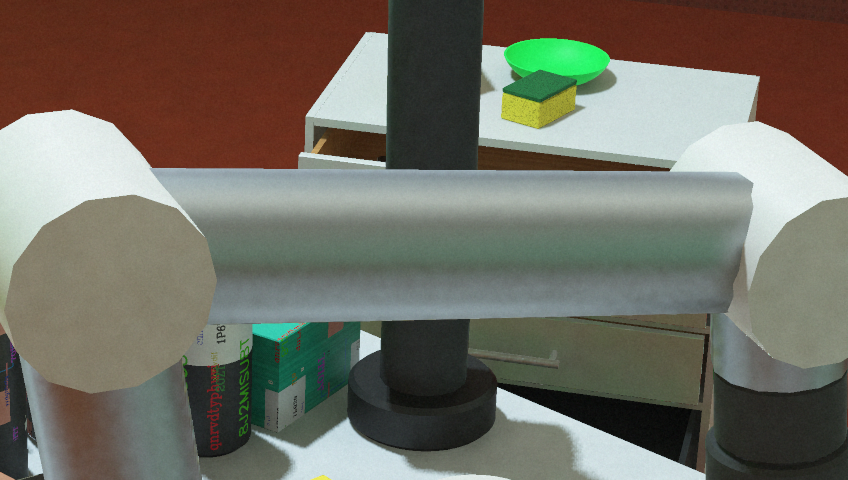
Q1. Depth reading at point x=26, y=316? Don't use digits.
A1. One hundred nine centimetres

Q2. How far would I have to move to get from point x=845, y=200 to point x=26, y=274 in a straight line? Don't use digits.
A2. Forty-two centimetres

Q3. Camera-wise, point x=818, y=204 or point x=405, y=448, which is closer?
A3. Point x=818, y=204

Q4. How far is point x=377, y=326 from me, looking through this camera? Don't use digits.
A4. Three hundred twelve centimetres

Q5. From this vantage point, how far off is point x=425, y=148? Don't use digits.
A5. One hundred seventy-one centimetres

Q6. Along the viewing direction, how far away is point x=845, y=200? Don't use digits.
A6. One hundred twenty-six centimetres

